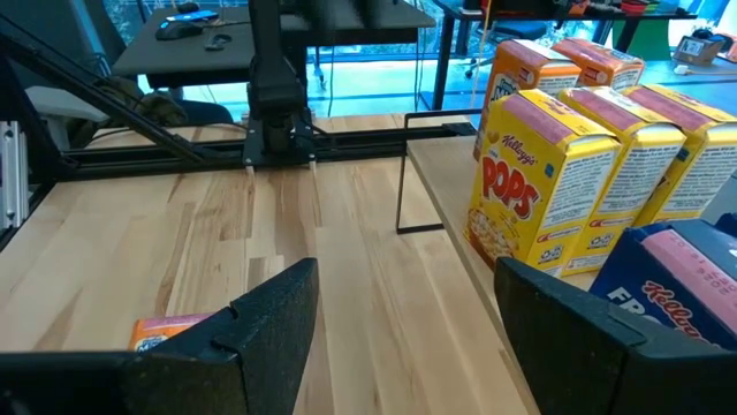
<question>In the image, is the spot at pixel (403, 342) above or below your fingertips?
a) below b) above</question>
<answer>a</answer>
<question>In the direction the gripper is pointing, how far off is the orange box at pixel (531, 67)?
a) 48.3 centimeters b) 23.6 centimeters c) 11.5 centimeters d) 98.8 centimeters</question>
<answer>b</answer>
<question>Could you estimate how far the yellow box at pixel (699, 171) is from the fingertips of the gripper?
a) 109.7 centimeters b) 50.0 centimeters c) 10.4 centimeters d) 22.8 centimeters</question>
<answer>d</answer>
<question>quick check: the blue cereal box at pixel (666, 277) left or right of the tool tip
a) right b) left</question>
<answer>a</answer>
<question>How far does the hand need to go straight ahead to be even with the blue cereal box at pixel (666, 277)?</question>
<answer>2.1 centimeters</answer>
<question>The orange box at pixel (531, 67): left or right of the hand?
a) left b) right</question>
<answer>b</answer>
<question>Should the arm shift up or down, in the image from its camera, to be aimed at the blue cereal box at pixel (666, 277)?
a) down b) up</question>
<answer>a</answer>
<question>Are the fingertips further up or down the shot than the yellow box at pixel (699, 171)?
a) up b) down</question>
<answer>b</answer>
